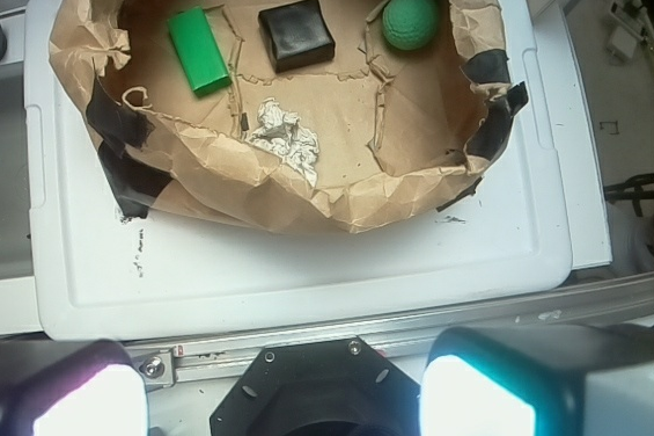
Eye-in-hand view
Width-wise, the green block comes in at 1.2 in.
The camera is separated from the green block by 11.3 in.
